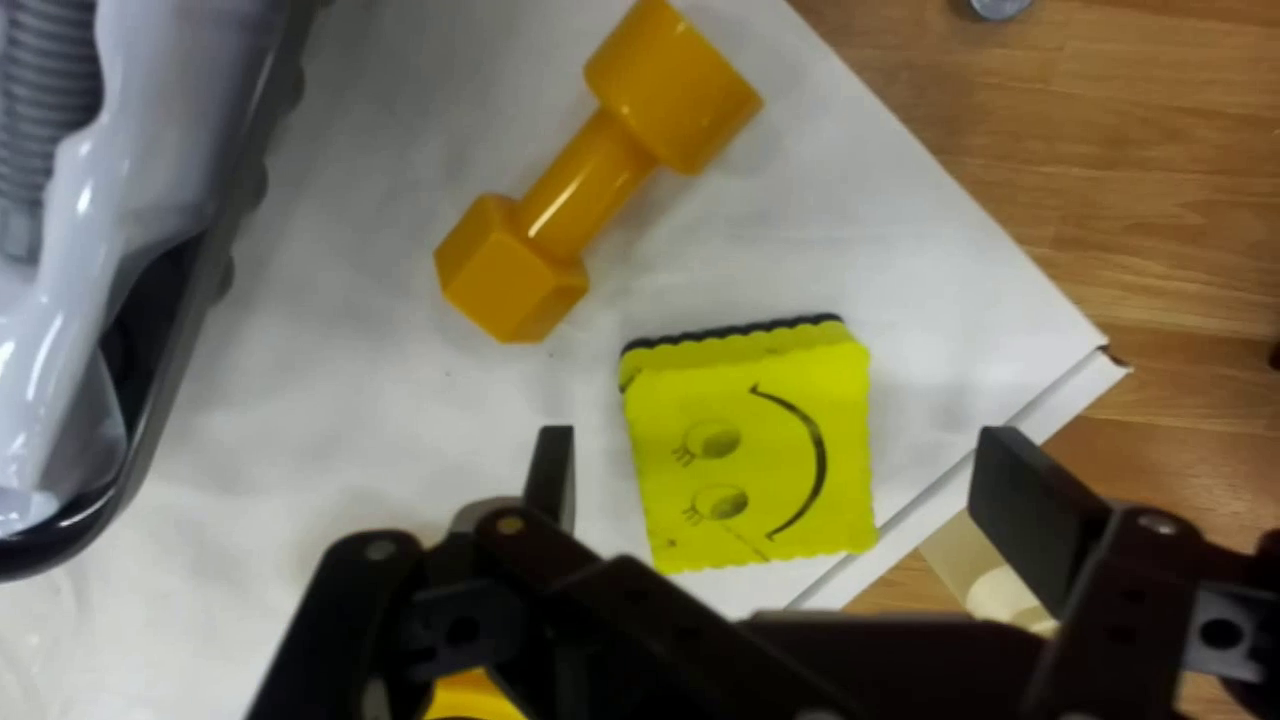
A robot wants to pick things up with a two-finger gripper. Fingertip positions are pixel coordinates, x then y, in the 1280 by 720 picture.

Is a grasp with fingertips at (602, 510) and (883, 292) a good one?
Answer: Yes

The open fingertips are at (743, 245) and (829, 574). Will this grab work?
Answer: Yes

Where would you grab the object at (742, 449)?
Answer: [[589, 450], [901, 412]]

